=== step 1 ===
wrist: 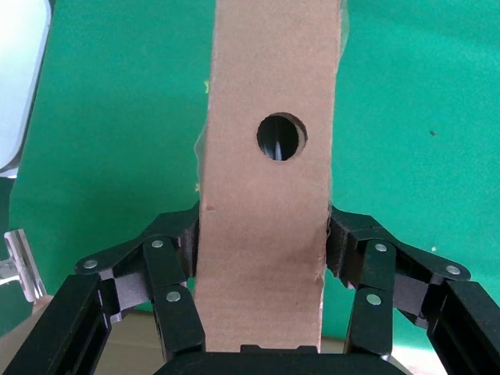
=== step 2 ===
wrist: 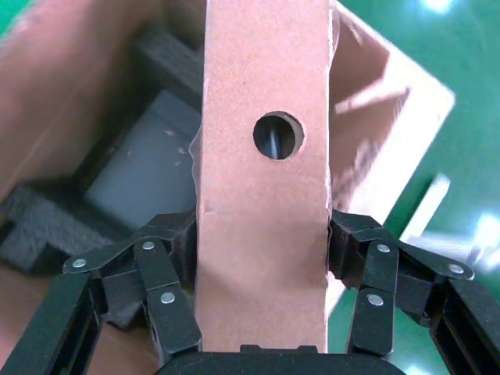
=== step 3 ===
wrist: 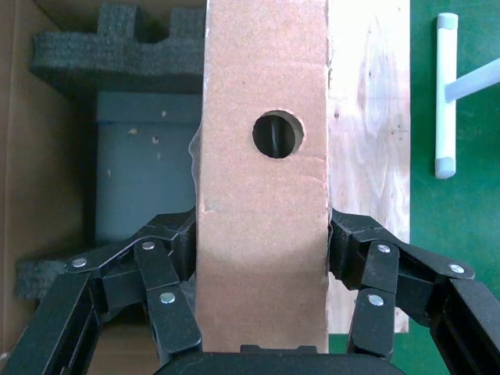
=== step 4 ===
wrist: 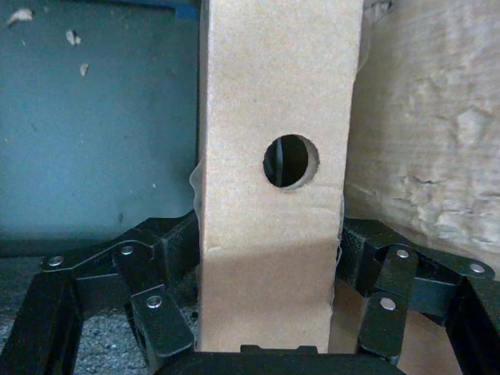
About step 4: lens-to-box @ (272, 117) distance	11.4 cm.
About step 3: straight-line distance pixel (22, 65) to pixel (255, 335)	38.2 cm.
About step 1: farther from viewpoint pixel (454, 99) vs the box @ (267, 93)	Pixel (454, 99).
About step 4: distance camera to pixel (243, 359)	7.0 cm.
